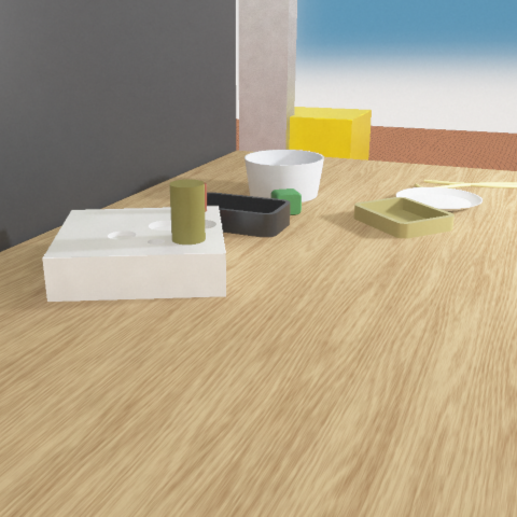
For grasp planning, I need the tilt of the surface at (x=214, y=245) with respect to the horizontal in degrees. 0
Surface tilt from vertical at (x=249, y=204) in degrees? 0
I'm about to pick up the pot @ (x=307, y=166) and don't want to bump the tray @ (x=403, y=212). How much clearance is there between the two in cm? 11
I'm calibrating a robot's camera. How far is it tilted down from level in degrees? 20
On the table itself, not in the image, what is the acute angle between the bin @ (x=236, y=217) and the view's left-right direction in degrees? 22
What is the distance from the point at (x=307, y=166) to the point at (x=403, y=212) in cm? 17
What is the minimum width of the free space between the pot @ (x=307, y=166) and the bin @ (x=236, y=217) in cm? 9
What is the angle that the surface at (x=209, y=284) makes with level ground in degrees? 90
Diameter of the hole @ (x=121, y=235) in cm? 3
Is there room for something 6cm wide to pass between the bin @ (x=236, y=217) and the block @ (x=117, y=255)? No
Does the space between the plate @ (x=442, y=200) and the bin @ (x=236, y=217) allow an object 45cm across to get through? No
